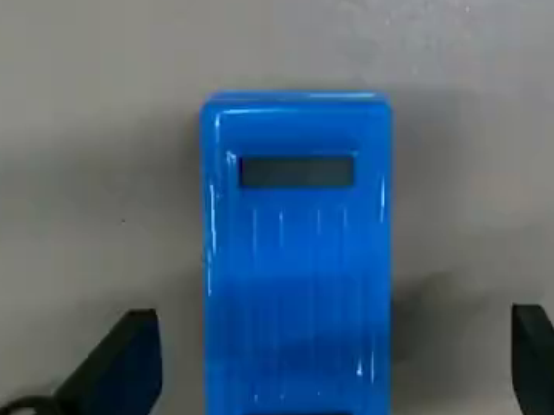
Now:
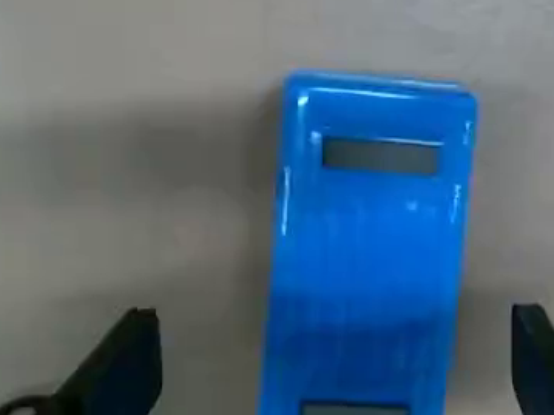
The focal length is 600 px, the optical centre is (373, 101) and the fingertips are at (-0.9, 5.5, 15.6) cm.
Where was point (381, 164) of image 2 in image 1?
[299, 178]
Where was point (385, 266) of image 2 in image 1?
[312, 278]
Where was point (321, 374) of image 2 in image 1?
[261, 388]
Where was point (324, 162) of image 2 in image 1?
[241, 183]
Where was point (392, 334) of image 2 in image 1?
[326, 344]
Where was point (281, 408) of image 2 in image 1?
out of view
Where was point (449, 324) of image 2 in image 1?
[383, 331]
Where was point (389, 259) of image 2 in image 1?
[316, 271]
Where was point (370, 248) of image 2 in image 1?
[296, 262]
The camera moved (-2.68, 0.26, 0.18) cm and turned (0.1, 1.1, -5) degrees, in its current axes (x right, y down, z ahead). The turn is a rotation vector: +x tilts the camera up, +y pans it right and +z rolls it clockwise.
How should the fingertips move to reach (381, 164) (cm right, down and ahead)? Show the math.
Match in image 1: (299, 178)
Lens distortion: small
Without the rotation = (299, 178) rotated by (-0.1, -1.1, 5) degrees = (281, 172)
Shift in x = 281 - 381 = -100 px
Pixels from centre = 281 - 373 = -92 px
Depth = (focal length * move right - pixels from centre * move ahead) / shift = (600 * (-2.68) - (-92) * 0.18) / (-100) = (-1608 - (-16.56)) / (-100) = -1591.44 / (-100) = 15.9 cm
Right of the camera = (x - centre x) * depth / focal length = (381 - 373) * 15.9 / 600 = 0.2 cm
Down from the camera = (y - centre y) * depth / focal length = (164 - 101) * 15.9 / 600 = 1.7 cm
Offset = (right, down, depth) - fingertips = (0.2, 1.7, 15.9) - (-0.9, 5.5, 15.6) = (1.1, -3.8, 0.3) cm
Between the fingers? no
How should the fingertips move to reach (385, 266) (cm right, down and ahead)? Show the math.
Match in image 1: (312, 278)
Lens distortion: small
Without the rotation = (312, 278) rotated by (-0.1, -1.1, 5) degrees = (285, 273)
Shift in x = 285 - 385 = -100 px
Pixels from centre = 285 - 373 = -88 px
Depth = (focal length * move right - pixels from centre * move ahead) / shift = (600 * (-2.68) - (-88) * 0.18) / (-100) = (-1608 - (-15.84)) / (-100) = -1592.16 / (-100) = 15.9 cm
Right of the camera = (x - centre x) * depth / focal length = (385 - 373) * 15.9 / 600 = 0.3 cm
Down from the camera = (y - centre y) * depth / focal length = (266 - 101) * 15.9 / 600 = 4.4 cm
Offset = (right, down, depth) - fingertips = (0.3, 4.4, 15.9) - (-0.9, 5.5, 15.6) = (1.2, -1.1, 0.3) cm
Between the fingers? maybe
